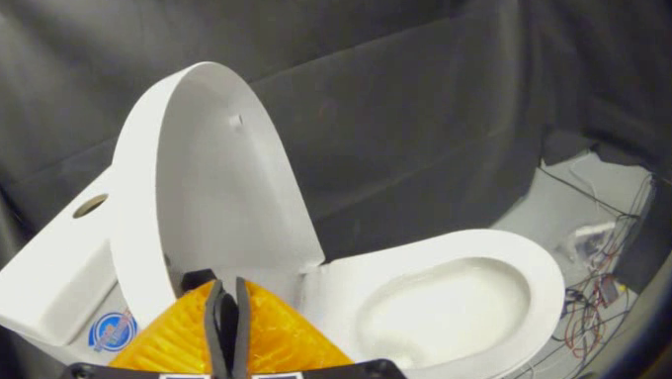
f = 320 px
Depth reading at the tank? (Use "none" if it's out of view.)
about 0.151 metres
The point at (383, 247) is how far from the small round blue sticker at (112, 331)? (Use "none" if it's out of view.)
about 0.768 metres
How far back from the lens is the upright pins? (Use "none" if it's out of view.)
none
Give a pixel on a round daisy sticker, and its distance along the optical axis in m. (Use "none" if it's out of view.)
none
